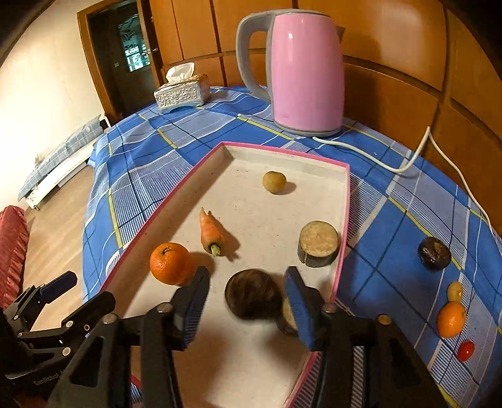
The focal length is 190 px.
**If I pad the canvas so the blue checked cloth at pixel (392, 251) ends up centred, which side needs no padding, left or right?**
left

**Hooking the pink-rimmed tray at pixel (344, 219) and towing it rightward across the picture would take it which way, away from the centre or toward the centre?**
away from the centre

**Which way would a fan aimed from the carrot at pixel (211, 233) at the pink kettle at pixel (305, 72) push the air, left or right as seen by the camera?**
right

